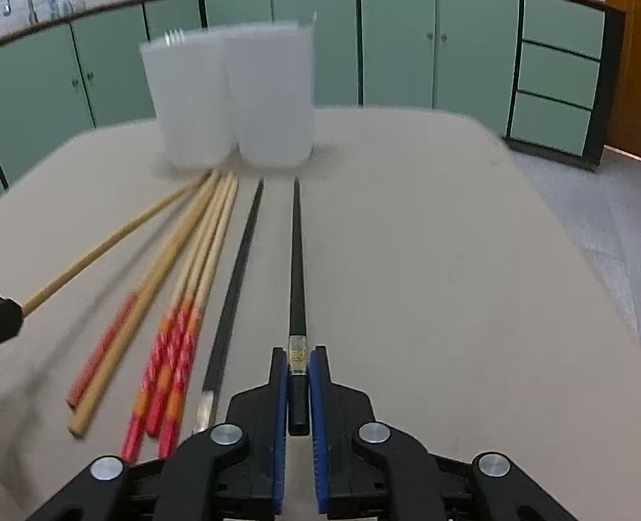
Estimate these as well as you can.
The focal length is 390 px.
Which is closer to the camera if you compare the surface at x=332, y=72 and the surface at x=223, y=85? The surface at x=223, y=85.
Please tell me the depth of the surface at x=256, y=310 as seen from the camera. About 20.3 cm from the camera.
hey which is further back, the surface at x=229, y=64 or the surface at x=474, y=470 Probably the surface at x=229, y=64.
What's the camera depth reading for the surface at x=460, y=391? Depth: 15.8 cm.
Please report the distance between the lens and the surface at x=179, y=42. That's 26.8 cm.
